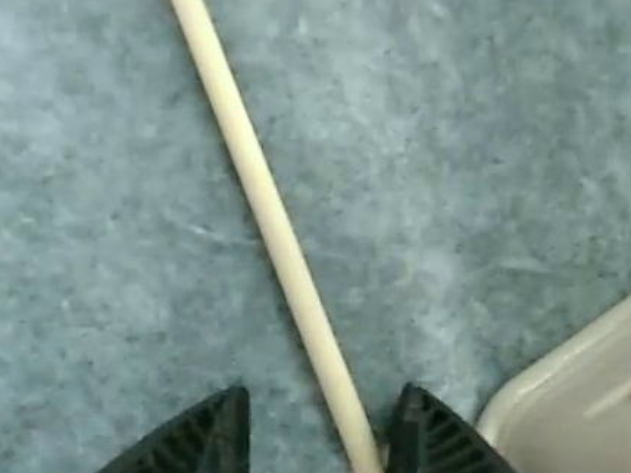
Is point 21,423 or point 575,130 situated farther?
point 575,130

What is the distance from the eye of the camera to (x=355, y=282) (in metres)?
0.13

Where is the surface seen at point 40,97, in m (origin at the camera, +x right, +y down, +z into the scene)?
(-0.051, -0.026, 0.123)

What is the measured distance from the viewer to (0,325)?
114 mm

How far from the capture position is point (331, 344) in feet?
0.40

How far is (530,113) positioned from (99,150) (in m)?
0.09

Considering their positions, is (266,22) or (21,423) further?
(266,22)

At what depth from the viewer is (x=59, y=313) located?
116 mm

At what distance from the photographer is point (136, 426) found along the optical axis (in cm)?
11.5

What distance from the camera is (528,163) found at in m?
0.14

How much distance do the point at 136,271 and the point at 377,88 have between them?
0.195 ft

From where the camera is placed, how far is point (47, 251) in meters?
0.12

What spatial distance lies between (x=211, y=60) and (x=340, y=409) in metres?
0.07

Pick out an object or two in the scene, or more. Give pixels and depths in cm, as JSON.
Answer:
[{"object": "loose chopstick", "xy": [264, 210], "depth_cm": 12.5}]

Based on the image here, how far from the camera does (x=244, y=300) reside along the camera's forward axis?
12.2 centimetres

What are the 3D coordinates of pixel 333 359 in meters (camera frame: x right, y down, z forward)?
(0.003, 0.023, 0.121)

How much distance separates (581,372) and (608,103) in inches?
2.31
